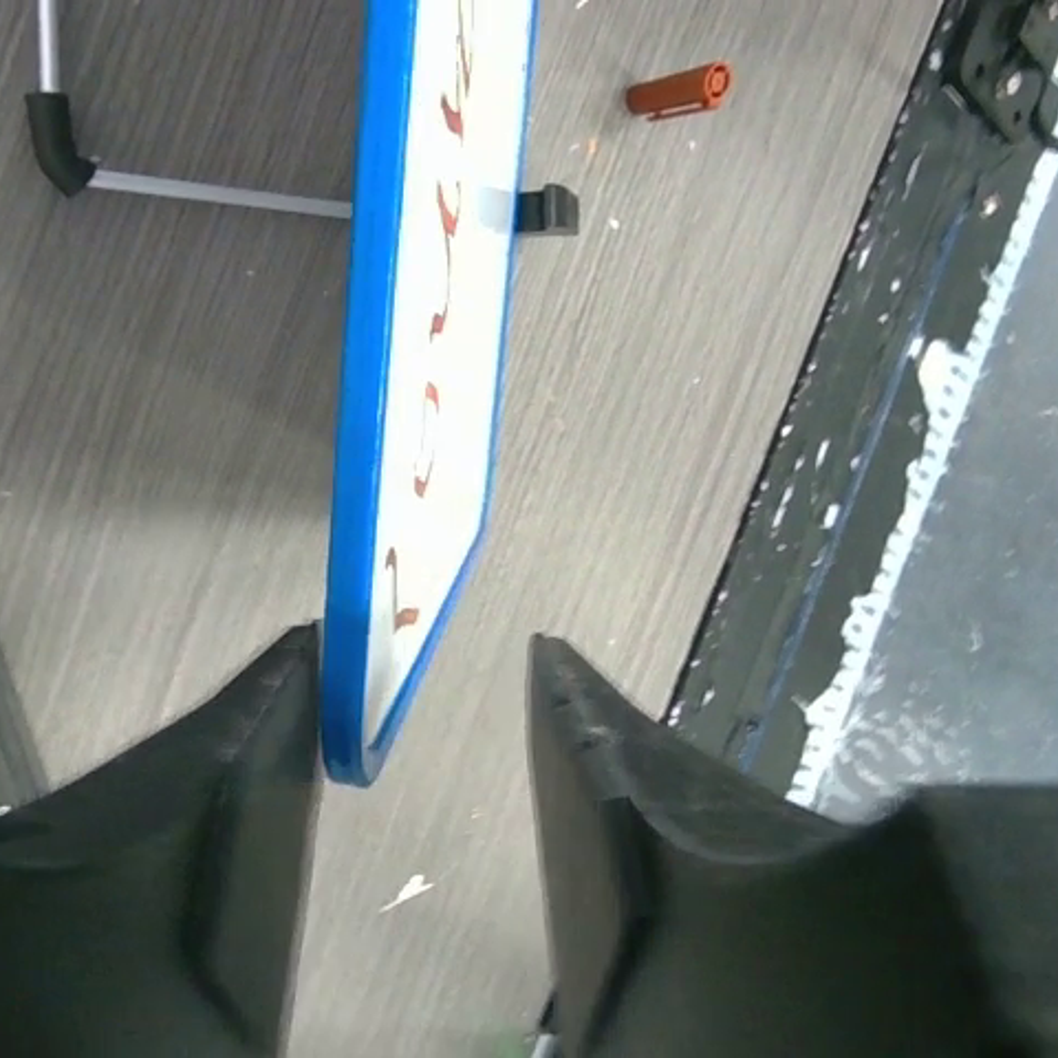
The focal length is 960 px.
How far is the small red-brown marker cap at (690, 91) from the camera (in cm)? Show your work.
Physical size ≈ 3.9 cm
Edge pixels: (629, 109), (731, 80)
Size in pixels = √((731 - 629)² + (109 - 80)²) = 106 px
Distance from the camera = focal length · physical size / size in pixels = 960 · 3.9 / 106 = 35.3 cm
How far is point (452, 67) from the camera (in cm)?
14.8
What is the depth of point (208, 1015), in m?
0.07
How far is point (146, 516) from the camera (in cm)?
29.1
